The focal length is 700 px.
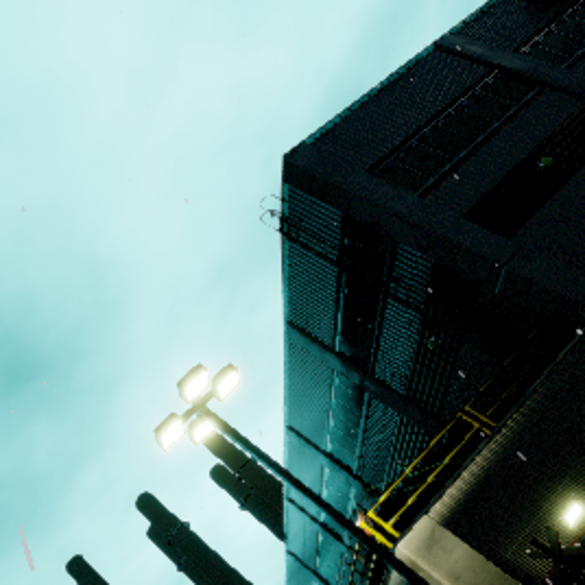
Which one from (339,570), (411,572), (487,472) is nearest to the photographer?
(411,572)

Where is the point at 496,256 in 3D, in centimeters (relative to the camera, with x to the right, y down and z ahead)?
(522, -79, 1965)

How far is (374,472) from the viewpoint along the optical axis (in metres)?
31.4

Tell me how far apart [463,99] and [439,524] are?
15.2 meters

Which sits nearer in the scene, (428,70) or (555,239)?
(555,239)

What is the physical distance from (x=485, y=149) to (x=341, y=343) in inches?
336

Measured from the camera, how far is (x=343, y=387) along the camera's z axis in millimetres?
29033

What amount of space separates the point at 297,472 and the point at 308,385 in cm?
870

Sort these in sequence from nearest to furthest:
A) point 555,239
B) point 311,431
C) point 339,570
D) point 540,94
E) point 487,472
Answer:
1. point 487,472
2. point 555,239
3. point 540,94
4. point 311,431
5. point 339,570

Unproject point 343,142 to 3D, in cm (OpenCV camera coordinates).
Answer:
(149, -459, 2344)

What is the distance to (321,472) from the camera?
35.2 meters

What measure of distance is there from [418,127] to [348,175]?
11.2 feet

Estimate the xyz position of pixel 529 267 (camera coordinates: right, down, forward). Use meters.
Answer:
(5.96, -0.49, 19.38)

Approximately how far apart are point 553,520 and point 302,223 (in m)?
12.8

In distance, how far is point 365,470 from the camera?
104 ft

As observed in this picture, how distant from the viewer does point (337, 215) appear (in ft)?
75.1

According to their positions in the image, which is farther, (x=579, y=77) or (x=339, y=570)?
(x=339, y=570)

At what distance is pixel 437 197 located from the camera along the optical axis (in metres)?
21.6

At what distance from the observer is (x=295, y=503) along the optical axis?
4009cm

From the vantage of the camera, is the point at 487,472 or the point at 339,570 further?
the point at 339,570

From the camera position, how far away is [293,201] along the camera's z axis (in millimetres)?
23982

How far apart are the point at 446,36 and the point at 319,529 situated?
2604 cm

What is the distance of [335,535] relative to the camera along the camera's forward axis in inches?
1528
